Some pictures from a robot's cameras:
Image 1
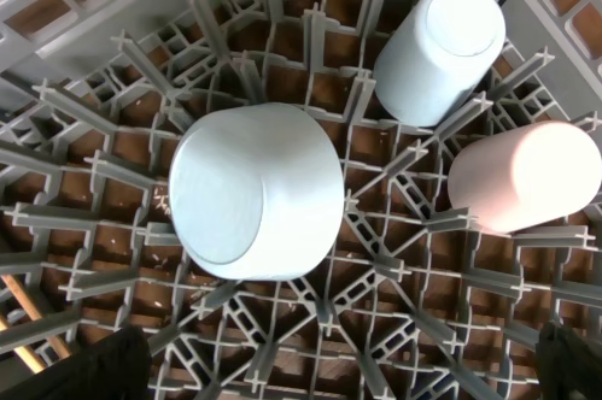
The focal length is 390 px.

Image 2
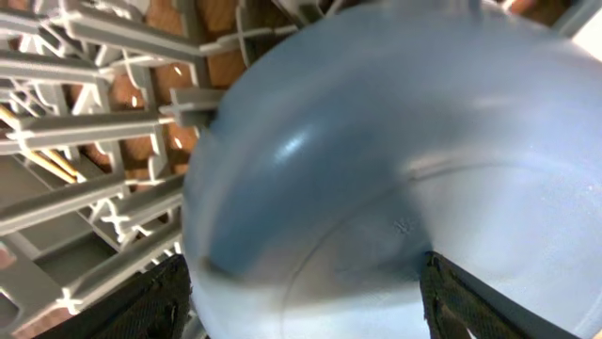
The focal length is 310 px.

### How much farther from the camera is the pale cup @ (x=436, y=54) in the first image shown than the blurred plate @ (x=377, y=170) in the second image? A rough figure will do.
0.15 metres

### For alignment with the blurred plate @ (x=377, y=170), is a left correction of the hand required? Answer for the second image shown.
no

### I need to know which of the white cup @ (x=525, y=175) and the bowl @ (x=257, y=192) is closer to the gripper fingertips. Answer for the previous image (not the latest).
the bowl

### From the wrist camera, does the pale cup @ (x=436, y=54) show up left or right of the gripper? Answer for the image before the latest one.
right

